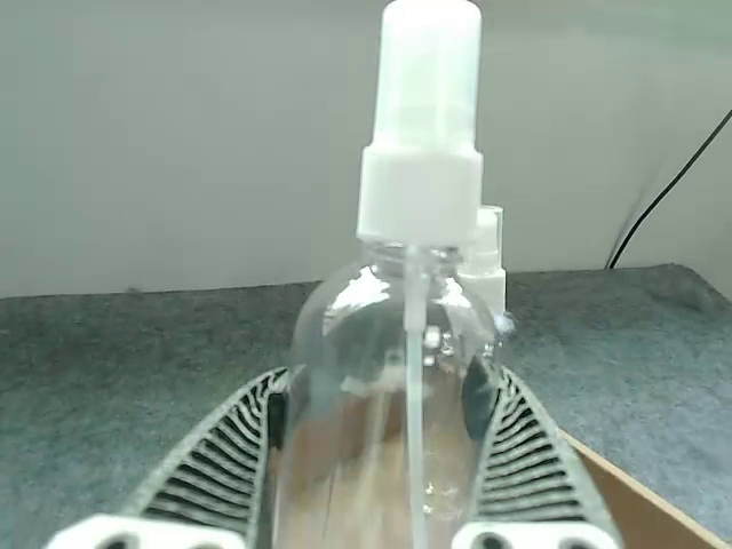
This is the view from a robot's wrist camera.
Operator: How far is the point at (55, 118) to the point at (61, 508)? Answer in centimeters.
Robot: 23.4
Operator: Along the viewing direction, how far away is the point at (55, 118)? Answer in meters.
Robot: 0.328
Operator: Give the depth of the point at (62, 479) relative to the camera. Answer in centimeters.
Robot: 24.8
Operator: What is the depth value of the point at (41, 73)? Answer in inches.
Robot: 12.4
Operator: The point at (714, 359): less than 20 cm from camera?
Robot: Nope
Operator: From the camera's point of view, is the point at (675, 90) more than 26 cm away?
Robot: Yep
